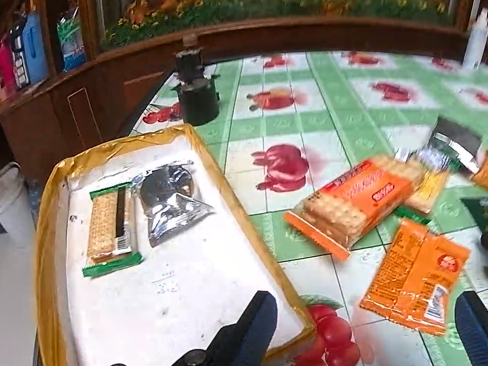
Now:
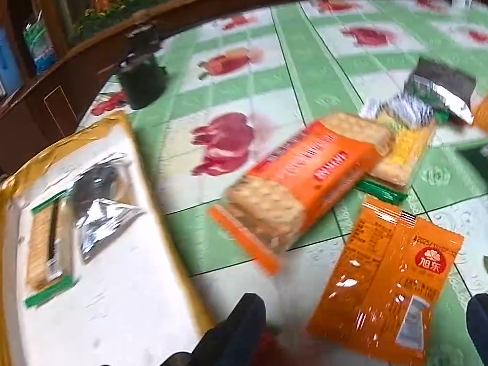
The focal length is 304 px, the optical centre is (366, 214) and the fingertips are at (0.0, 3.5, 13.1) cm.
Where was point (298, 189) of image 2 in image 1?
[361, 205]
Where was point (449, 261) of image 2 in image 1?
[460, 264]
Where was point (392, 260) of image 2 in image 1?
[421, 261]
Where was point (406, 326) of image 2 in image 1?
[432, 306]
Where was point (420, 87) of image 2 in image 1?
[439, 142]
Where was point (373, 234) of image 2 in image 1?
[408, 243]
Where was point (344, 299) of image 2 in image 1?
[388, 286]
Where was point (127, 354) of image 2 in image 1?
[200, 323]
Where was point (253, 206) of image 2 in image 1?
[327, 213]
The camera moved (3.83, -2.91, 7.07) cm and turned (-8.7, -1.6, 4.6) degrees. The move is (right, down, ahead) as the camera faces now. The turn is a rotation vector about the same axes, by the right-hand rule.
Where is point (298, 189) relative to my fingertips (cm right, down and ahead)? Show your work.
Match in image 1: (361, 205)
Lens distortion: small
Without the rotation = (361, 205) rotated by (8.7, 1.6, -4.6) degrees = (367, 158)
Shift in x = 367 - 298 = 69 px
Pixels from centre = 367 - 366 = 1 px
Depth = (focal length * move right - pixels from centre * move ahead) / shift = (304 * 3.83 - 1 * 7.07) / 69 = (1164.32 - 7.07) / 69 = 1157.25 / 69 = 16.8 cm
Right of the camera = (x - centre x) * depth / focal length = (298 - 366) * 16.8 / 304 = -3.8 cm
Down from the camera = (y - centre y) * depth / focal length = (189 - 214) * 16.8 / 304 = -1.4 cm
Offset = (right, down, depth) - fingertips = (-3.8, -1.4, 16.8) - (0.0, 3.5, 13.1) = (-3.8, -4.9, 3.7) cm
Between the fingers? no
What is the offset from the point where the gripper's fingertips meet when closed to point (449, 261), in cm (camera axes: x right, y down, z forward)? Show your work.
Match in image 1: (460, 264)
Lens distortion: small
Without the rotation = (460, 264) rotated by (8.7, 1.6, -4.6) degrees = (470, 210)
Shift in y = 210 - 261 = -51 px
Pixels from centre = 210 - 214 = -4 px
Depth = (focal length * move down - pixels from centre * move ahead) / shift = (304 * (-2.91) - (-4) * 7.07) / (-51) = (-884.64 - (-28.28)) / (-51) = -856.36 / (-51) = 16.8 cm
Right of the camera ≈ 4.8 cm
Down from the camera ≈ 2.7 cm
Offset = (right, down, depth) - fingertips = (4.8, 2.7, 16.8) - (0.0, 3.5, 13.1) = (4.8, -0.8, 3.7) cm
Between the fingers? no
